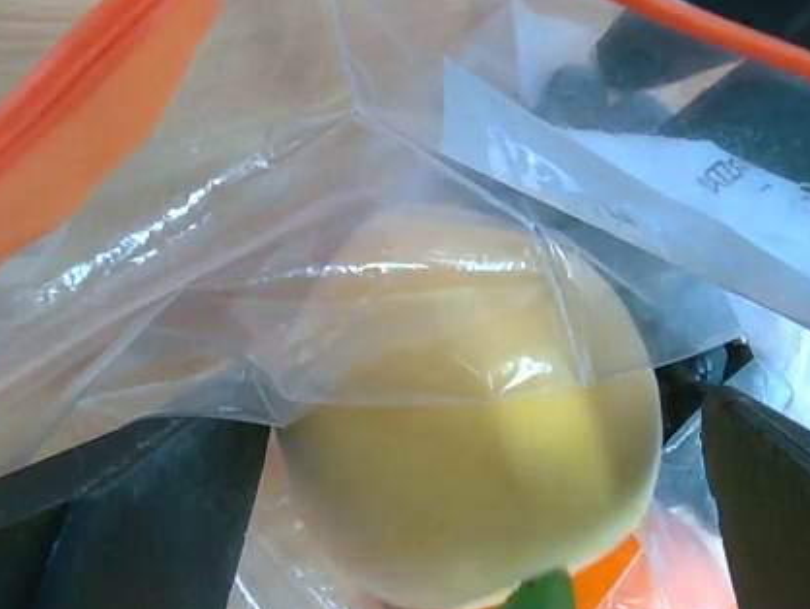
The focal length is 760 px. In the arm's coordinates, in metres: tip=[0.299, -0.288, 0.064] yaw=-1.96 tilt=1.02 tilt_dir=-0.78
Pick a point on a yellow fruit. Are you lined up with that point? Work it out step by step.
Yellow fruit: pixel (477, 452)
Spot straight below the gripper: (483, 393)
Error right in the image: about -0.012 m
Error up in the image: about -0.008 m
Image right, in the arm's axes = (cos(yaw), sin(yaw)) = (cos(-1.96), sin(-1.96)) = (-0.379, -0.925)
Image up, in the arm's axes = (-sin(yaw), cos(yaw)) = (0.925, -0.379)
Move = error right * image right + error up * image up = -0.012 * (-0.379, -0.925) + (-0.008) * (0.925, -0.379) = (-0.003, 0.014) m
Target = tip + move = (0.299, -0.288) + (-0.003, 0.014) = (0.296, -0.274) m
Length of the move = sqrt((-0.003)^2 + 0.014^2) = 0.014 m
Lined up (within 0.02 m)? 0.014 < 0.02, so yes
